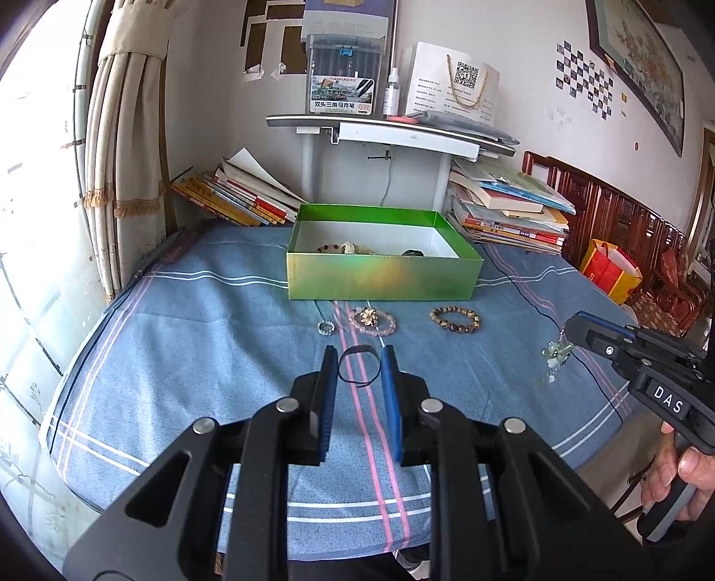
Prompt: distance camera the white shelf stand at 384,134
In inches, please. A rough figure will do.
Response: 15 inches

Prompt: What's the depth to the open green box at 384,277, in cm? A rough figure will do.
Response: 36 centimetres

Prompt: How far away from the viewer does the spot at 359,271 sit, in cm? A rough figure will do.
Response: 36 centimetres

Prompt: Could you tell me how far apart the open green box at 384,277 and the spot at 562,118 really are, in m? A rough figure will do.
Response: 0.95 metres

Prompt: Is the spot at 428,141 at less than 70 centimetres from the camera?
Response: yes

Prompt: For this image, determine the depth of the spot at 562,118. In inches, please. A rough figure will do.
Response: 25 inches

